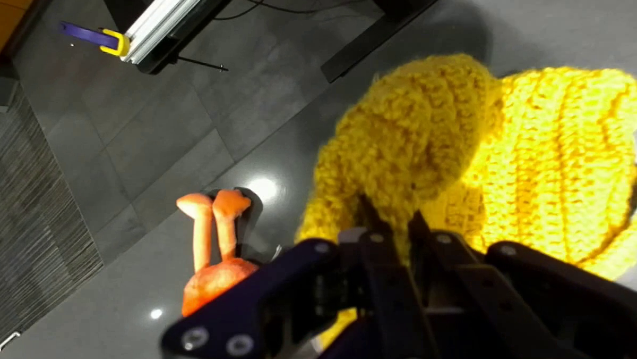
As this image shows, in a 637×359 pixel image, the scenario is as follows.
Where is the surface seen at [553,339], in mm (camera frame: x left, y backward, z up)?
(-46, -76, -31)

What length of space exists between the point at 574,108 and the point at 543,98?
0.02 metres

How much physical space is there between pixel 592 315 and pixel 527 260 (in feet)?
0.07

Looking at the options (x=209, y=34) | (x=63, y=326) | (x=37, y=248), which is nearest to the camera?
(x=63, y=326)

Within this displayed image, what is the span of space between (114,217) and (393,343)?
194.5 centimetres

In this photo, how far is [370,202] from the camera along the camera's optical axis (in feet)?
0.49

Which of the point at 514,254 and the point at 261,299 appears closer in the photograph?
the point at 261,299

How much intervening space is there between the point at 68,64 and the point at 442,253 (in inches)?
86.47

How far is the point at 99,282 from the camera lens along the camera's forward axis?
18.88 inches

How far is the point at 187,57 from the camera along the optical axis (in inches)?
60.25

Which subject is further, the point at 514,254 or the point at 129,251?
the point at 129,251

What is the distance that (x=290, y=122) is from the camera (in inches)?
13.68

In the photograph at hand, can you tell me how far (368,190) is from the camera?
149 millimetres

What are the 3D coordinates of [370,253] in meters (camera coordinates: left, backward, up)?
(-0.016, -0.119, -0.023)

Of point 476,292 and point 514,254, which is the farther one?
point 514,254

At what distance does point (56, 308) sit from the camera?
527 mm

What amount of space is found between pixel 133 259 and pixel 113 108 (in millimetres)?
1515

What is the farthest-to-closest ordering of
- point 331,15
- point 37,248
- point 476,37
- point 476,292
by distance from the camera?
1. point 37,248
2. point 331,15
3. point 476,37
4. point 476,292

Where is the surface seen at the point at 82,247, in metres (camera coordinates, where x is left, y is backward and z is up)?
(1.153, -1.903, -0.330)

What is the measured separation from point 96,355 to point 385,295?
540 millimetres

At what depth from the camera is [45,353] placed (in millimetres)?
549

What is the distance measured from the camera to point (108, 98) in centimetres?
174.3

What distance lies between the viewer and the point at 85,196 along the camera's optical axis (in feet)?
6.12
